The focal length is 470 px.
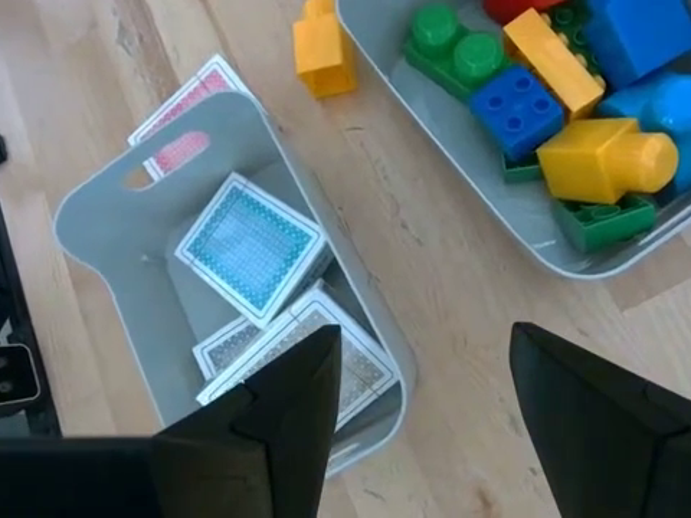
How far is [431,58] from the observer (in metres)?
0.269

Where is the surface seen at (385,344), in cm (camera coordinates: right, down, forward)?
(1.7, 3.6, 19.6)

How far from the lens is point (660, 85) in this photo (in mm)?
207

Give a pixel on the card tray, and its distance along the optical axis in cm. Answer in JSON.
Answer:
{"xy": [105, 229], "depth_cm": 28.9}

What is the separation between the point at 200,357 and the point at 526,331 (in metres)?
0.241

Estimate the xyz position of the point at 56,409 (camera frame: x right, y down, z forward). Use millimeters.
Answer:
(-209, 109, 350)

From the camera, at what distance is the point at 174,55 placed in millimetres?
364

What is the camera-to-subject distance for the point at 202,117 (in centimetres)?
25.8

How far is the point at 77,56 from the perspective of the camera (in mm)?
396

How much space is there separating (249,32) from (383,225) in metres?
0.180

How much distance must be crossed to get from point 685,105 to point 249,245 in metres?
0.232

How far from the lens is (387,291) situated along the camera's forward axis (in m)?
0.285

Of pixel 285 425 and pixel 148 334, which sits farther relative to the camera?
pixel 148 334

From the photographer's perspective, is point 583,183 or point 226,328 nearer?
point 583,183

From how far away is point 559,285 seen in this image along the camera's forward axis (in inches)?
10.00

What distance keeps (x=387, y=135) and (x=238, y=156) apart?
0.095 meters

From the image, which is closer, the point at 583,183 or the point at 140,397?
the point at 583,183

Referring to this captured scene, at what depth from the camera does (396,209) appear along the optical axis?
291 mm
